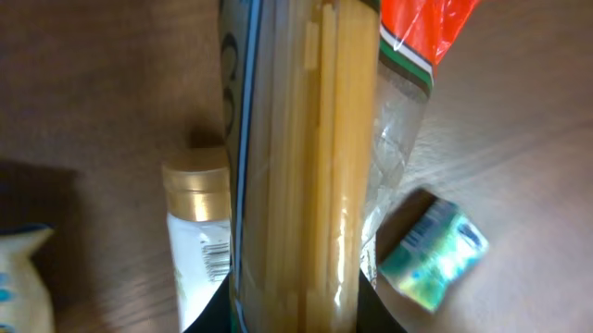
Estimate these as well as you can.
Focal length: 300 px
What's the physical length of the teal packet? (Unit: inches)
about 2.9 in

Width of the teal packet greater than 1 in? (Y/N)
Y

